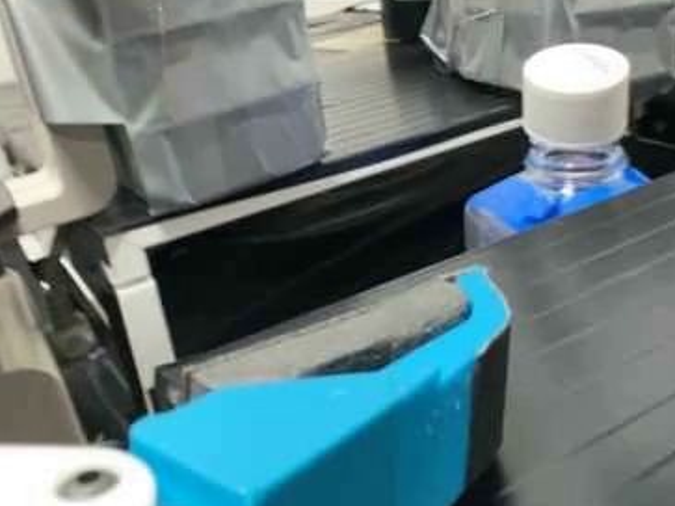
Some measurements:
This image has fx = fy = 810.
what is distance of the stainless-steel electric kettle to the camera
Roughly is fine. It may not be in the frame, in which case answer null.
null
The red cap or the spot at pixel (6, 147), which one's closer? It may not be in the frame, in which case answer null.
null
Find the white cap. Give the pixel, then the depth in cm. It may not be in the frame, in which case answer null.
(573, 95), 30cm
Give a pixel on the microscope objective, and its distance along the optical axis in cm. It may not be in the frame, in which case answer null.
null
